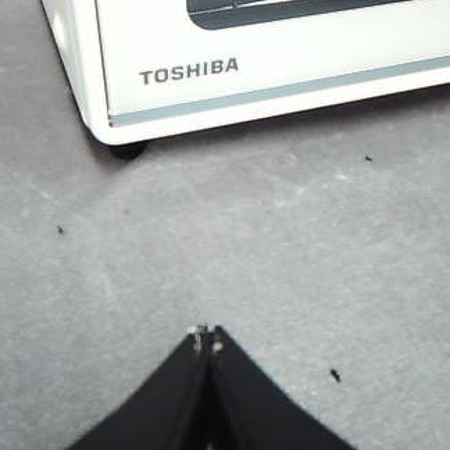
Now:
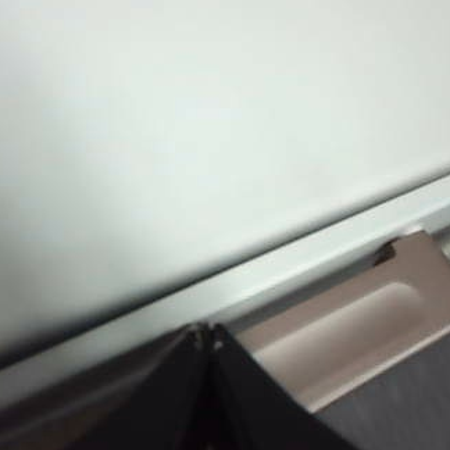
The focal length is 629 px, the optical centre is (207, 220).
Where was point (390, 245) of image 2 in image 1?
out of view
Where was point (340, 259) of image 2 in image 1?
out of view
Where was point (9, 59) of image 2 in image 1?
out of view
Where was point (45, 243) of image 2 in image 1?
out of view
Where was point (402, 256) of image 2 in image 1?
out of view
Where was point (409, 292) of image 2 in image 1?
out of view
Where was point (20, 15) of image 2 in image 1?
out of view
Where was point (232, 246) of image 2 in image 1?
out of view
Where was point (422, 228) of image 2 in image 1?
out of view
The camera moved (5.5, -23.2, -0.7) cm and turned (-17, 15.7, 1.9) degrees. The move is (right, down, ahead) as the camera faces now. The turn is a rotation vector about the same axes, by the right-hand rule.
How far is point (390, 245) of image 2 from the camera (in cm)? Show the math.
Same point in image 1: out of view, so can't triangulate
Estimated depth ≈ 14.3 cm
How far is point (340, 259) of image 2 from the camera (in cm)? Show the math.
Same point in image 1: out of view, so can't triangulate
Estimated depth ≈ 13.4 cm
